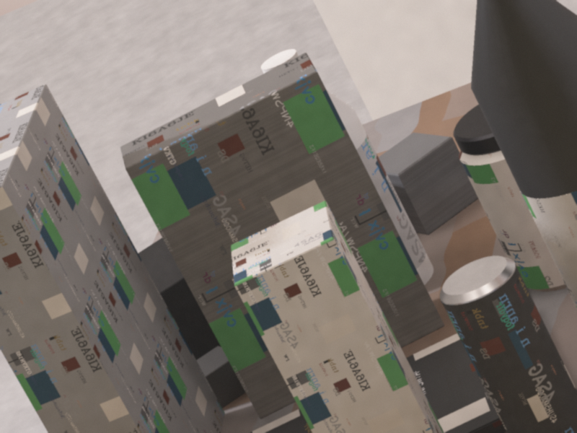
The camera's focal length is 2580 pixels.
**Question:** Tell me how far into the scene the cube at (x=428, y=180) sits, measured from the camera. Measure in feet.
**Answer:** 6.9 ft.

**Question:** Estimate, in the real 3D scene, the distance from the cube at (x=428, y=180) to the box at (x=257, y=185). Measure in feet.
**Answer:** 0.9 ft.

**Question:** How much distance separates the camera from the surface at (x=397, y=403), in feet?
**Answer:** 5.4 ft.

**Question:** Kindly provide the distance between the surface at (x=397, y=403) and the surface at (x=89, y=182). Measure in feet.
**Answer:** 1.2 ft.

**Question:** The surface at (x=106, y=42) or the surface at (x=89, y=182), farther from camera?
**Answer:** The surface at (x=106, y=42).

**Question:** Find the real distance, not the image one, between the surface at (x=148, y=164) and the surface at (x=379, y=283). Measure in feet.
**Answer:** 0.6 ft.

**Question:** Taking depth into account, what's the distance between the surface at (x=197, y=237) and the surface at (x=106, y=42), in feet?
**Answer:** 13.9 ft.

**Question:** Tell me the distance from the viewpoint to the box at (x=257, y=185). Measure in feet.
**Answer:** 6.2 ft.

